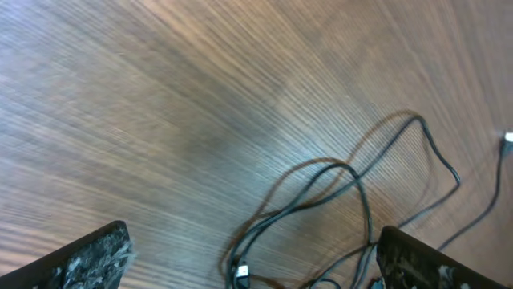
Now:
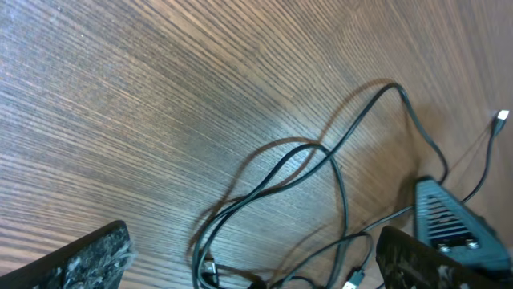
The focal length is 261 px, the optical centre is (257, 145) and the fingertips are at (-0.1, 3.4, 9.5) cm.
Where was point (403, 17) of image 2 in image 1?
[415, 52]
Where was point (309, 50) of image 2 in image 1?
[330, 82]
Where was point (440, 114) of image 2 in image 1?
[448, 136]
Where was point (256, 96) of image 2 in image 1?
[282, 125]
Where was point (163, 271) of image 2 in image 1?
[190, 284]
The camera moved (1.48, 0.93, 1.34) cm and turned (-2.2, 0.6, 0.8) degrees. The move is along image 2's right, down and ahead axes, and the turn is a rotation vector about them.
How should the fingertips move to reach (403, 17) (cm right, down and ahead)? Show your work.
Match in image 1: (415, 52)
Lens distortion: small
Without the rotation = (415, 52) rotated by (2.2, -0.6, -0.8) degrees = (412, 39)
Shift in y = 39 - 17 = 22 px
Pixels from centre = 39 - 145 = -106 px
Depth = (focal length * move down - pixels from centre * move ahead) / shift = (261 * 0.93 - (-106) * 1.34) / 22 = (242.73 - (-142.04)) / 22 = 384.77 / 22 = 17.5 cm
Right of the camera ~ 10.0 cm
Down from the camera ~ -8.7 cm
From the fingertips = (right, down, depth) - fingertips = (10.0, -8.7, 17.5) - (-0.1, 3.4, 9.5) = (10.1, -12.1, 8.0) cm
Between the fingers? no
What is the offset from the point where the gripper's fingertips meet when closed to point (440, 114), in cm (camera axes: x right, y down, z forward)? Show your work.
Match in image 1: (448, 136)
Lens distortion: small, but the parallax is too slight for a reliable depth
Depth ~ 24.8 cm
Right of the camera ~ 17.7 cm
Down from the camera ~ -3.0 cm
From the fingertips = (right, down, depth) - fingertips = (17.7, -3.0, 24.8) - (-0.1, 3.4, 9.5) = (17.8, -6.4, 15.3) cm
Between the fingers? no
